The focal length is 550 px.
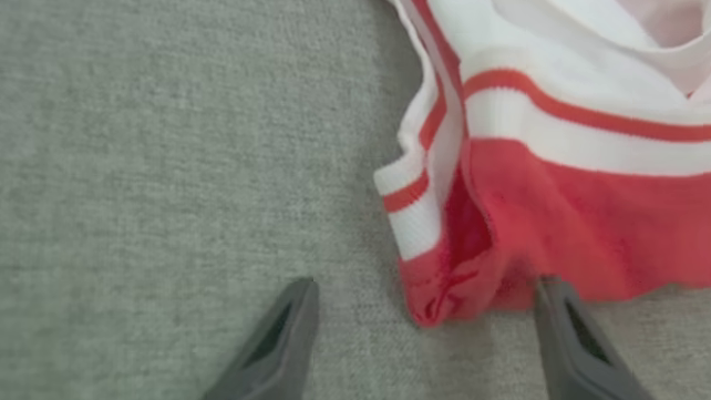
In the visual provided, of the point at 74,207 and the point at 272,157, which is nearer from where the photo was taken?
the point at 74,207

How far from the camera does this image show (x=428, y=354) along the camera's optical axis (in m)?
0.10

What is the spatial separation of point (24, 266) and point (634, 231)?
0.12 meters

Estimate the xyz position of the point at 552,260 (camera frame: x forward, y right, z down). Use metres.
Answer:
(0.104, 0.039, 0.012)

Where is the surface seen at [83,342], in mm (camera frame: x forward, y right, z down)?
(82, -40, 21)

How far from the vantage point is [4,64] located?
0.330 feet

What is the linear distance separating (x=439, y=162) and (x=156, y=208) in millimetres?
52

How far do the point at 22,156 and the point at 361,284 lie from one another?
0.200 feet

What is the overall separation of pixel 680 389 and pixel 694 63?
83 millimetres

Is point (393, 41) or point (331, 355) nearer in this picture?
point (331, 355)

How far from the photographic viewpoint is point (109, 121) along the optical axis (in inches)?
4.03

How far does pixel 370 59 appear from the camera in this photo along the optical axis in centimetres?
14.1

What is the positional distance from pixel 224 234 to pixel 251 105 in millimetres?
31

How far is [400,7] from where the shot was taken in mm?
144

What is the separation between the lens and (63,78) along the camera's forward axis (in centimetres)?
10.4

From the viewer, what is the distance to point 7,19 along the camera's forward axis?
0.11 metres

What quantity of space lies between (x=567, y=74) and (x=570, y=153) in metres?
0.02

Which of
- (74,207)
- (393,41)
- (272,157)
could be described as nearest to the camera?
(74,207)

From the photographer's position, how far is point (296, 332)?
0.09m

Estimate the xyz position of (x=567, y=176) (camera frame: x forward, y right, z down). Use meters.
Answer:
(0.106, 0.043, -0.005)

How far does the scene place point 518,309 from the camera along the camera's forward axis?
0.378 feet

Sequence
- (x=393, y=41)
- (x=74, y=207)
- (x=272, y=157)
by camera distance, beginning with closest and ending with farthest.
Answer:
1. (x=74, y=207)
2. (x=272, y=157)
3. (x=393, y=41)

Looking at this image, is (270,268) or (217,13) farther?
(217,13)
